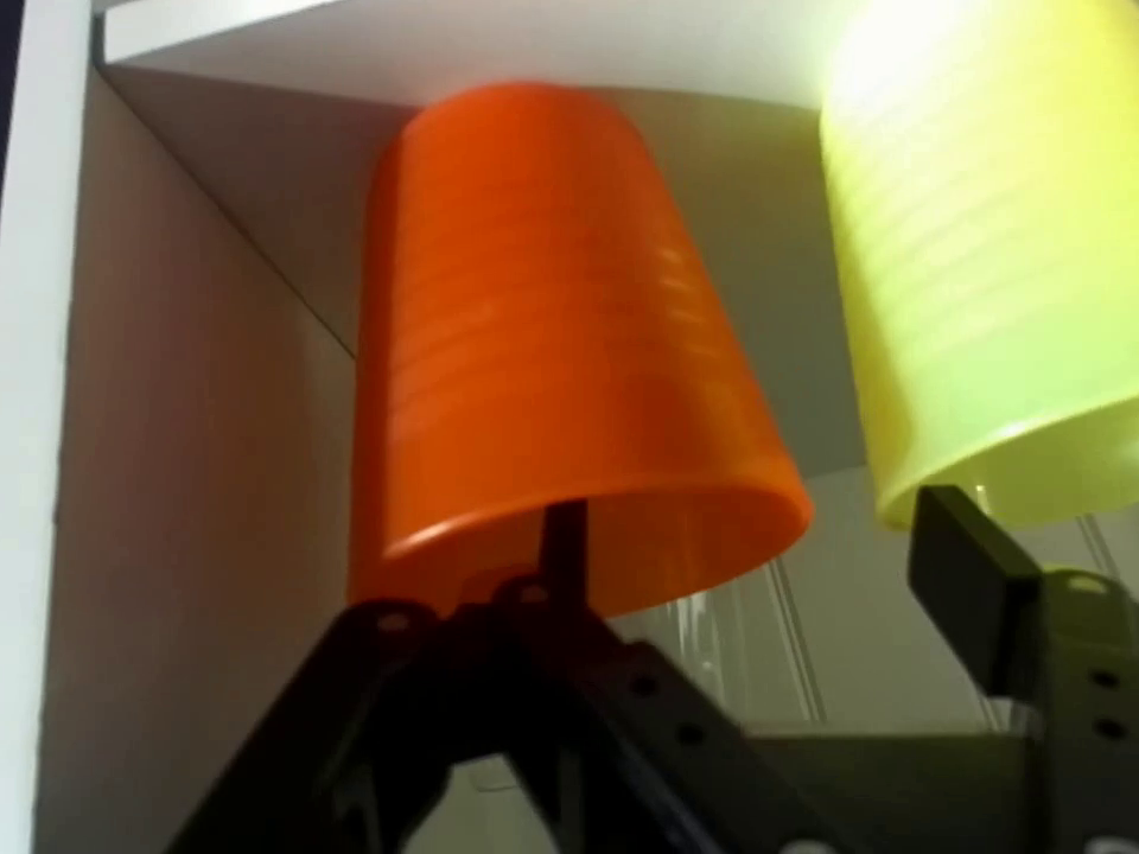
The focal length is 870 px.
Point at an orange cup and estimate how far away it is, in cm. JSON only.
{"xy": [559, 387], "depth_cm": 12.0}
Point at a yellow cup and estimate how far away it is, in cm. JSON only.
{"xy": [1096, 282], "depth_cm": 12.2}
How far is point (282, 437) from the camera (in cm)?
17.6
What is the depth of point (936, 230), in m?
0.140
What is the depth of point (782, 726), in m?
0.352
